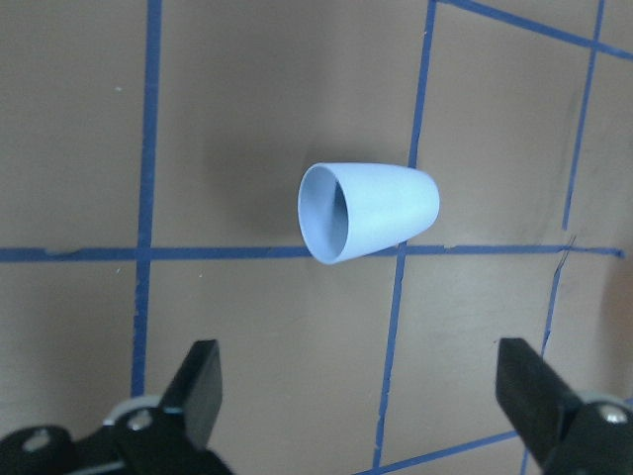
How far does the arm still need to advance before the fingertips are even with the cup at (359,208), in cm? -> 18.7 centimetres
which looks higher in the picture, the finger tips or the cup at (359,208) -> the cup at (359,208)
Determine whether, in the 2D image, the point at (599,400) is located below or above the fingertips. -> below
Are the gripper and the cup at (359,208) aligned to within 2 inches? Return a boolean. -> true
